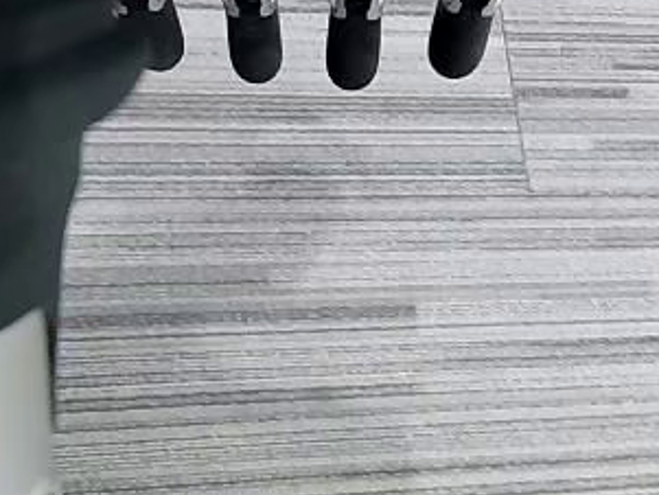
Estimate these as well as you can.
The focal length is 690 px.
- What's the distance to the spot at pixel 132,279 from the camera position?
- 58.9 cm
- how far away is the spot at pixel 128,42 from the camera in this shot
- 7.2 cm
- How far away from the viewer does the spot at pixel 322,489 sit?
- 56.2 cm
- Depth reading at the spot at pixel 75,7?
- 6.0 cm
